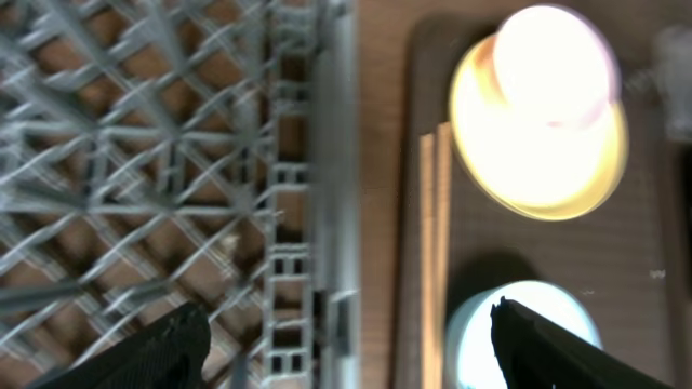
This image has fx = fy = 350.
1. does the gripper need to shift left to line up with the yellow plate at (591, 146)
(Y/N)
N.
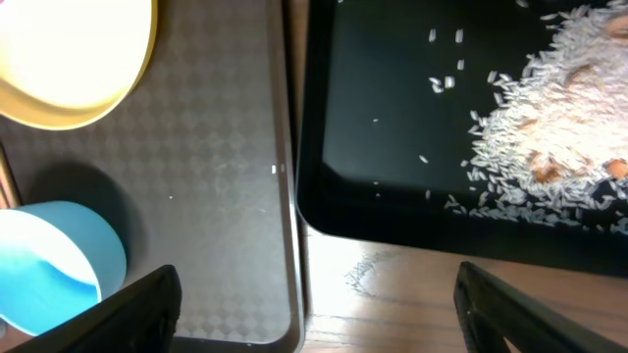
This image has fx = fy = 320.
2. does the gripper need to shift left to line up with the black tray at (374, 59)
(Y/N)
N.
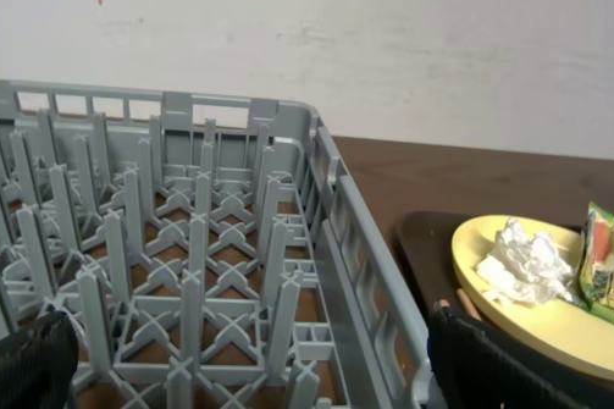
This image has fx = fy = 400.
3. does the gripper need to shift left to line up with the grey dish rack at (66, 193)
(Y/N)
Y.
